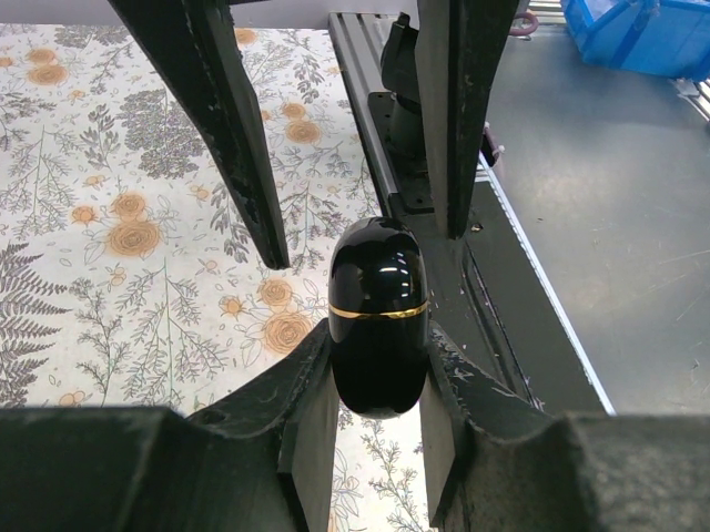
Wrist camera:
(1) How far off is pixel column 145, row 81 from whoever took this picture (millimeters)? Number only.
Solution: 585
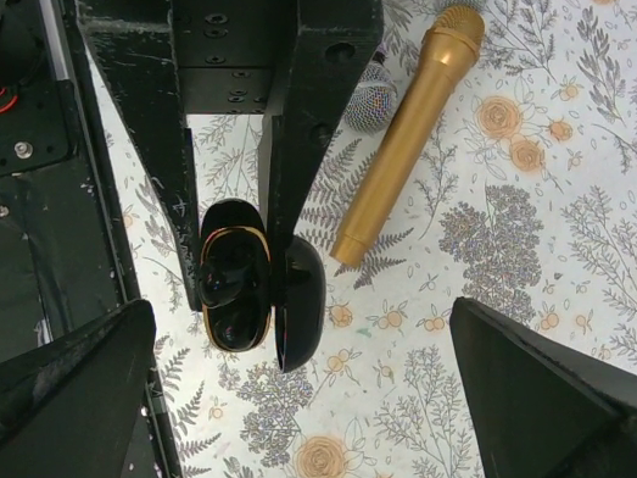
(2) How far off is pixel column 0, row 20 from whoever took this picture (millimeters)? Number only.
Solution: 386
